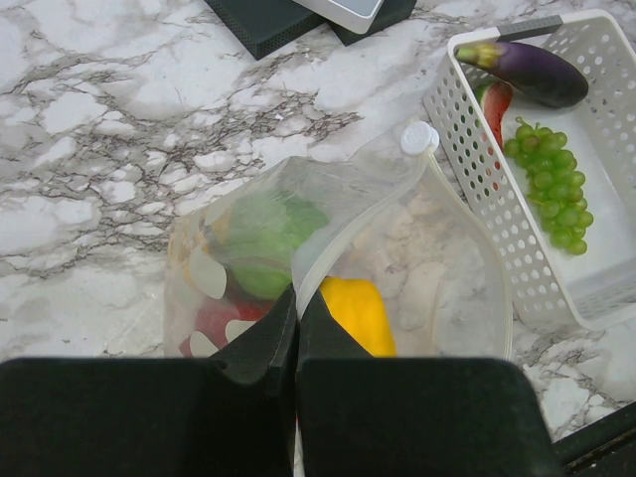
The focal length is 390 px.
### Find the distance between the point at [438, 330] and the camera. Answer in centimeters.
About 38.1 cm.

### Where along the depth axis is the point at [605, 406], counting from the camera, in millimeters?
I'd estimate 390 mm.

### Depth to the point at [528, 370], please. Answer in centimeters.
38.6 cm, roughly.

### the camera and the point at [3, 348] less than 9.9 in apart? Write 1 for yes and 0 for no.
0

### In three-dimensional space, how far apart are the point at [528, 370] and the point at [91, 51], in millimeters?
Approximately 549 mm.

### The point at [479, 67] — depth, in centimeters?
Roughly 37.2 cm.

